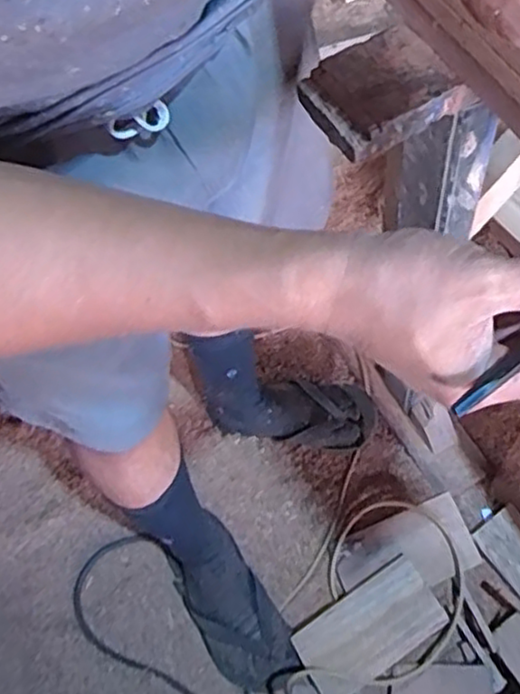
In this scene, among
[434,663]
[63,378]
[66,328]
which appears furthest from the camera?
[434,663]

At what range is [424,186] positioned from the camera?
597 millimetres

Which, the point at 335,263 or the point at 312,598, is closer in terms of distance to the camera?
the point at 335,263

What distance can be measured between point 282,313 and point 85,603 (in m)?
0.869

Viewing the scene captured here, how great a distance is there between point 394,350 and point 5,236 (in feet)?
0.586

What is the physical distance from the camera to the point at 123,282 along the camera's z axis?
0.308 meters

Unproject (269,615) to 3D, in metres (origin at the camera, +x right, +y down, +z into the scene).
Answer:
(0.016, 0.379, 0.994)

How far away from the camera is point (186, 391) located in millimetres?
1176

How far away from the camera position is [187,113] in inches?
17.07

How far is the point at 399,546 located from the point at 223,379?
0.359 meters

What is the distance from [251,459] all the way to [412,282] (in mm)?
867

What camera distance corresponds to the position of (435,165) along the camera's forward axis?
560mm

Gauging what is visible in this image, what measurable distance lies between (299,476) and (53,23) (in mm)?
917

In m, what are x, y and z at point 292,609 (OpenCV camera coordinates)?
(0.051, 0.379, 1.014)

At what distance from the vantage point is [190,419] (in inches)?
45.83

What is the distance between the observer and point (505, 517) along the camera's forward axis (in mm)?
994

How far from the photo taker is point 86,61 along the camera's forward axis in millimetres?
309

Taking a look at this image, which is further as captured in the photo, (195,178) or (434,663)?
(434,663)

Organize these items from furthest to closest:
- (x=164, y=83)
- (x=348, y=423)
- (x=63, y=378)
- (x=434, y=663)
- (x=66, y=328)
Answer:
(x=348, y=423) > (x=434, y=663) > (x=63, y=378) > (x=164, y=83) > (x=66, y=328)

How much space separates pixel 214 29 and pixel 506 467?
0.852m

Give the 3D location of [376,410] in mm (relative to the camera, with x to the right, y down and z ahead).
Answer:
(187, 99, 1073)

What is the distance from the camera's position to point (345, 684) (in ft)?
3.130
